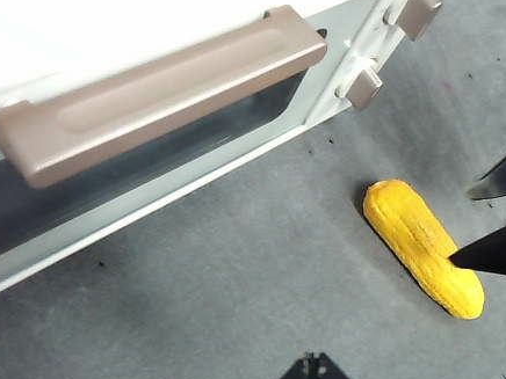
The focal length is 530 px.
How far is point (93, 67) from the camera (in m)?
0.184
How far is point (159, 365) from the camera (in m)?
0.345
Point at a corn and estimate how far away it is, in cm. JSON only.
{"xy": [396, 211], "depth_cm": 41.8}
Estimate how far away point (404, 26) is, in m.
0.327
